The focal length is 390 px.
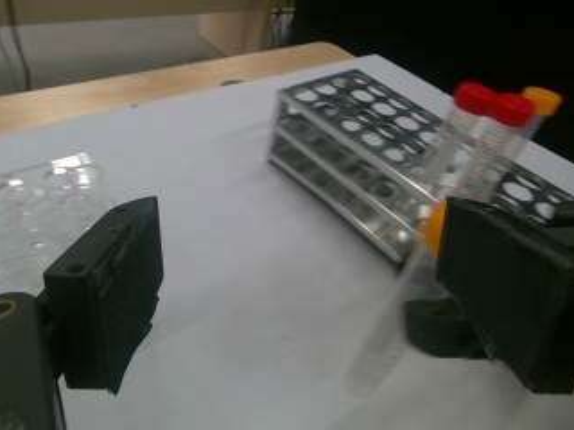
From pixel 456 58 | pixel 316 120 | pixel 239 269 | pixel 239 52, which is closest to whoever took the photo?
pixel 239 269

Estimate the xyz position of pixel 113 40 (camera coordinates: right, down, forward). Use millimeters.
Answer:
(-901, -911, 1959)

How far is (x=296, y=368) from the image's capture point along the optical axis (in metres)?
0.231

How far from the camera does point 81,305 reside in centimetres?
6.2

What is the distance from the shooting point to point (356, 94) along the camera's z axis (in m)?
0.336

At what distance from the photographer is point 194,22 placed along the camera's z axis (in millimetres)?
2293

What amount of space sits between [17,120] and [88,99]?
0.077 metres

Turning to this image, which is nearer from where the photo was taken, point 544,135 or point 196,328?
point 196,328

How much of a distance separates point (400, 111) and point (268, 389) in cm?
23.7

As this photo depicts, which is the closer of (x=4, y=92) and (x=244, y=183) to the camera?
(x=244, y=183)

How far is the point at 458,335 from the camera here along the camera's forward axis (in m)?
0.127

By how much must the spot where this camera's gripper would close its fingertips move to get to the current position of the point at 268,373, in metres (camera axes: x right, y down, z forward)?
(-0.013, 0.090, 0.112)

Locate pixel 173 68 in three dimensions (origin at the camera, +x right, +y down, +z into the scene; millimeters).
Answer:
(-150, -192, 500)

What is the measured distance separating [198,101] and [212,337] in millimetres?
275

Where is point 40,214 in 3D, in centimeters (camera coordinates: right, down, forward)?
(-12.2, 0.0, 18.4)

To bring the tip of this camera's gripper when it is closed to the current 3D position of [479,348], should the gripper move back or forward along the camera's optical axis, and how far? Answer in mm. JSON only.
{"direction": "forward", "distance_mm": 18}

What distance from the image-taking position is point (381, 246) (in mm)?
299

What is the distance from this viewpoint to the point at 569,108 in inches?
36.55

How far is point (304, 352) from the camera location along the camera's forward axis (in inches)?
9.40

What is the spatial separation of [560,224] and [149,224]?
0.150 m

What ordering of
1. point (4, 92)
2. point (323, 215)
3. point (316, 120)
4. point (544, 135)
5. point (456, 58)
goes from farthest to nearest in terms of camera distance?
point (4, 92) → point (456, 58) → point (544, 135) → point (323, 215) → point (316, 120)

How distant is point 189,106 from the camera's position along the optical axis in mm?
407

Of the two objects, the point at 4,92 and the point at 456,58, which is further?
the point at 4,92

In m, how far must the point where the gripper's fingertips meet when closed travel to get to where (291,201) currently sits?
0.223

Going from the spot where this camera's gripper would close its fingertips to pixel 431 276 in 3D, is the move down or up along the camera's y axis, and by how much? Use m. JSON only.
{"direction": "down", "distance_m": 0.021}

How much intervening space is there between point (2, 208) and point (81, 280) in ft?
0.528

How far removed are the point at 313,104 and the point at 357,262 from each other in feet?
0.419
